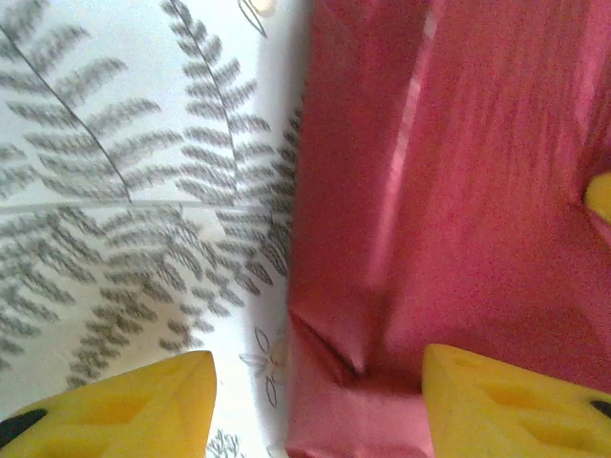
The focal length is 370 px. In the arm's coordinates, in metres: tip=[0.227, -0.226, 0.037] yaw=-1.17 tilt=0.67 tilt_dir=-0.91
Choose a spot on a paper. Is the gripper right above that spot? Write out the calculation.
Paper: at (458, 191)
Where the gripper would land: (265, 324)
Gap right in the image ~ 0.080 m
Gap up in the image ~ 0.032 m
Image right, in the arm's axes = (cos(yaw), sin(yaw)) = (cos(-1.17), sin(-1.17)) = (0.390, -0.921)
Image up, in the arm's axes = (-sin(yaw), cos(yaw)) = (0.921, 0.390)
Move = gap right * image right + gap up * image up = 0.080 * (0.390, -0.921) + 0.032 * (0.921, 0.390) = (0.061, -0.061) m
Target = tip + move = (0.227, -0.226) + (0.061, -0.061) = (0.288, -0.287) m
Distance to move = sqrt(0.061**2 + (-0.061)**2) = 0.086 m
Lined up (within 0.02 m)? 0.086 >= 0.02, so no
